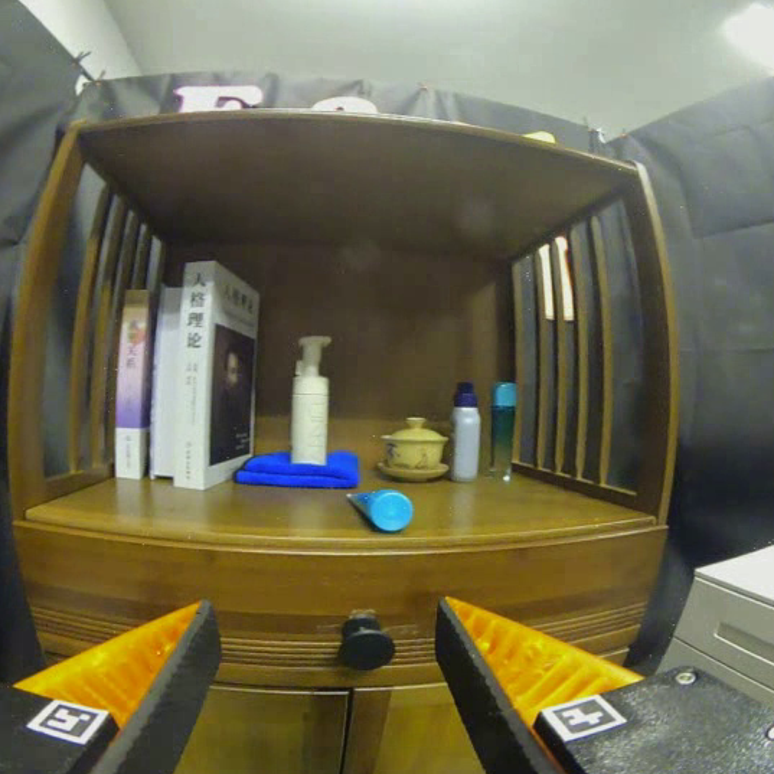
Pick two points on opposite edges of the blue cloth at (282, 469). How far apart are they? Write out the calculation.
Actual size: about 13.8 cm
Edges: (239, 469), (359, 469)
Size in the image = 359 - 239 = 120 px
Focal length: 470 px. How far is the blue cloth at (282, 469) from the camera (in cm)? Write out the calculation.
Depth = focal length * actual size / size in the image = 470 * 13.8 / 120 = 54.0 cm
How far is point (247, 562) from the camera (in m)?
0.33
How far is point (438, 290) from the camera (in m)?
0.70
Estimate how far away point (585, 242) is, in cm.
50.1
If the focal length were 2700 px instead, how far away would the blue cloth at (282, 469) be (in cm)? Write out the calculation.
Depth = focal length * actual size / size in the image = 2700 * 13.8 / 120 = 310.5 cm
